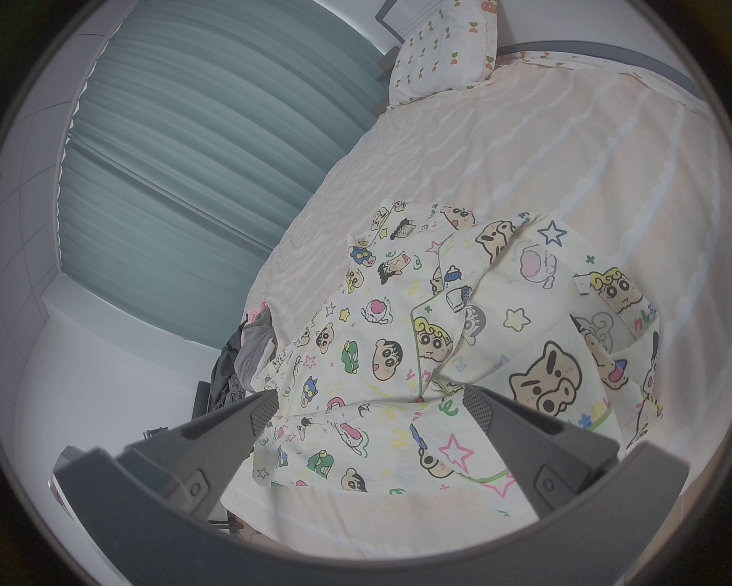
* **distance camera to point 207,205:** 1.172 meters.
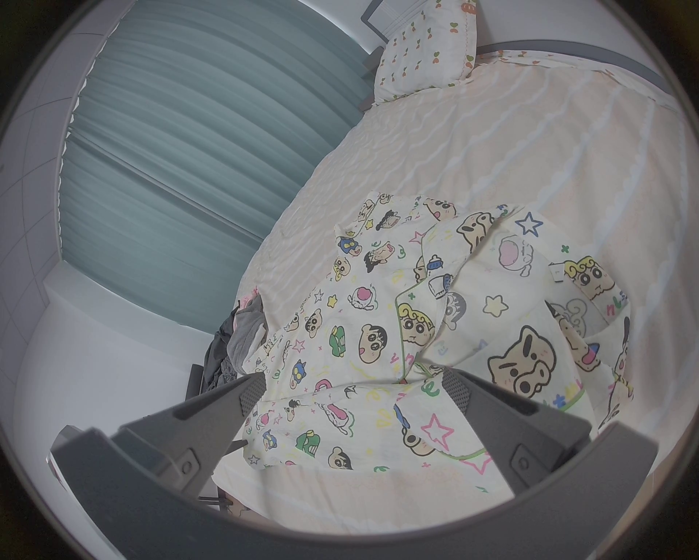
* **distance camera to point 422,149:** 0.328 meters.
